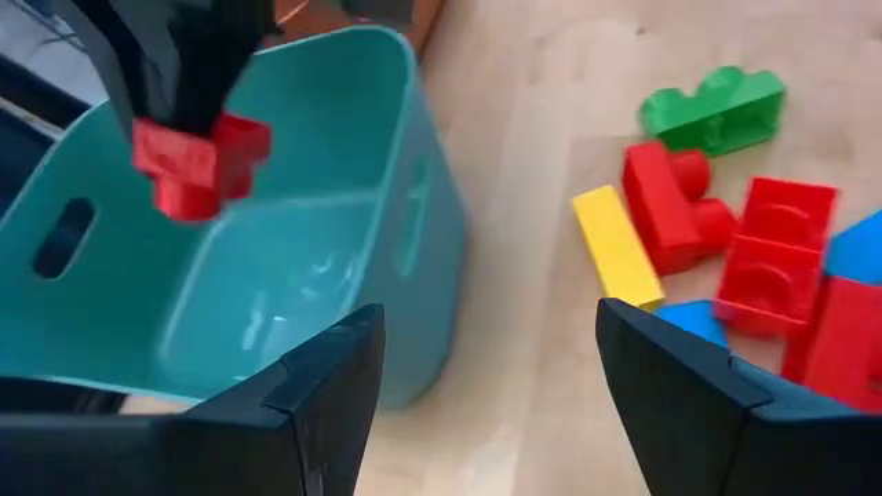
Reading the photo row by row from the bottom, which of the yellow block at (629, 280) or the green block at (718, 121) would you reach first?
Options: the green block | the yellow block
the yellow block
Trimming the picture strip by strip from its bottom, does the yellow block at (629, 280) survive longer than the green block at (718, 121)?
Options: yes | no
no
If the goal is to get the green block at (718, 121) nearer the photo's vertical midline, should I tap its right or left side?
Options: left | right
right
